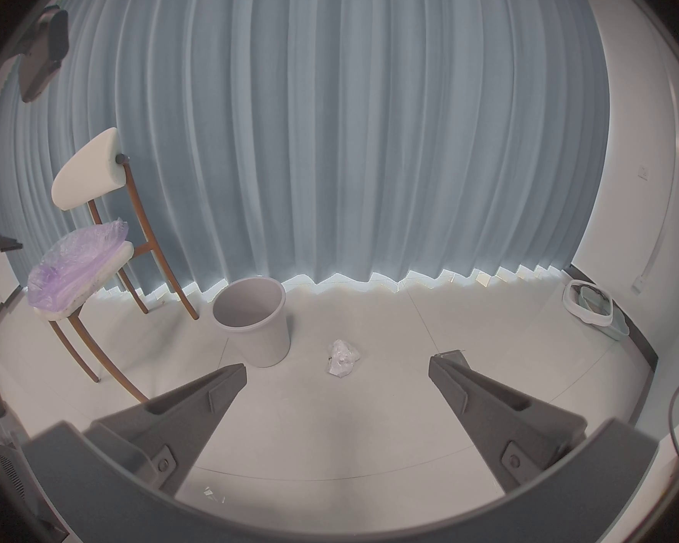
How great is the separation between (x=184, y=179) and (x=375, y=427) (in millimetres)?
1074

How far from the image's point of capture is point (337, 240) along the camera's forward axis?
34.25 inches

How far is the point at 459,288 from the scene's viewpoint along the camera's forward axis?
915 millimetres

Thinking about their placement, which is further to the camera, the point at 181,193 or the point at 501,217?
the point at 501,217

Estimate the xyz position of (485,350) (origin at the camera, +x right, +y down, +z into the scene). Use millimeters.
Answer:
(550, 300, 613)

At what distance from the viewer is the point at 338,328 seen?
0.743 m

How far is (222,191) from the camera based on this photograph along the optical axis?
2.176 ft

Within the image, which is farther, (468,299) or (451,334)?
(468,299)

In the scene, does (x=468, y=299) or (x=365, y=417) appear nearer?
(x=365, y=417)

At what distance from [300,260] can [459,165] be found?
797 mm

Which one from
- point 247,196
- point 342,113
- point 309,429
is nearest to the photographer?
point 309,429

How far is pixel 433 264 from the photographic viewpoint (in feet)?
2.992

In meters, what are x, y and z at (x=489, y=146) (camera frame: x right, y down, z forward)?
(0.605, -0.499, 0.590)

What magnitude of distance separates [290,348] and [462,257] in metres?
0.897

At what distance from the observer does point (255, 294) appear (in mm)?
646

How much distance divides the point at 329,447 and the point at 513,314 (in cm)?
94.6

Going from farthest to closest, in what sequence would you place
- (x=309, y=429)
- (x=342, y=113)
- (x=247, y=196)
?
(x=247, y=196)
(x=342, y=113)
(x=309, y=429)

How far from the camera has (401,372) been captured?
0.585 meters

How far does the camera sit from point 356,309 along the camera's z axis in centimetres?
82.3

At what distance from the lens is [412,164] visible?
2.137 feet

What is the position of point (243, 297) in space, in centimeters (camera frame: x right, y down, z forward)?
(-32.5, 8.9, 63.1)

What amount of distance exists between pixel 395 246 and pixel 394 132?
46.1cm

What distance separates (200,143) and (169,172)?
180 millimetres
